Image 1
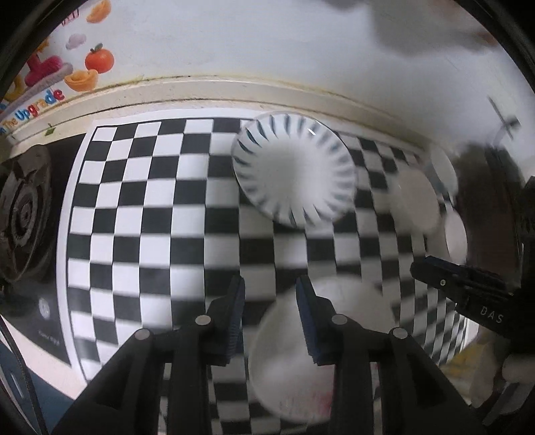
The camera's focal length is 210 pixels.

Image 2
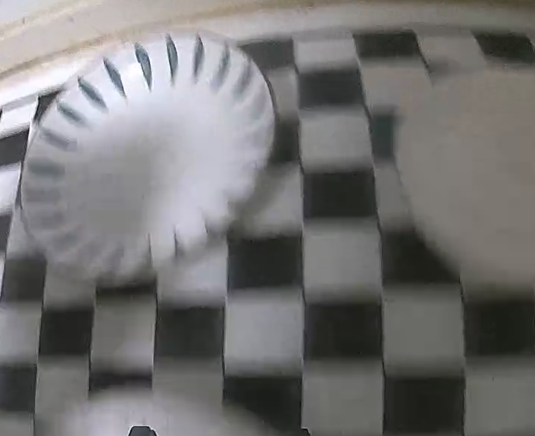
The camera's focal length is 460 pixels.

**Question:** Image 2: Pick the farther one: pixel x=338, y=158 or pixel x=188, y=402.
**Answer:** pixel x=338, y=158

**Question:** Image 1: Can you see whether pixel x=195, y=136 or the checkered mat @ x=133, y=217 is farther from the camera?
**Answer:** pixel x=195, y=136

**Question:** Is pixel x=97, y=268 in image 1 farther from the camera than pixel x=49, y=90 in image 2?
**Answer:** No.

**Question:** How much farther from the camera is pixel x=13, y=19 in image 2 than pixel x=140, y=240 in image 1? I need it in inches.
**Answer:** 4.1

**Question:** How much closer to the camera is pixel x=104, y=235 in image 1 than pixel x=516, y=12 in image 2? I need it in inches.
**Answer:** 2.2

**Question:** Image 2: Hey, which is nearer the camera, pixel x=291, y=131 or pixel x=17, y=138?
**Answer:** pixel x=291, y=131

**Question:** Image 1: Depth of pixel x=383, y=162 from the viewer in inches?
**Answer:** 13.4

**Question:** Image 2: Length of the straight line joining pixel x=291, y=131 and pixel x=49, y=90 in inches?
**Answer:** 8.4

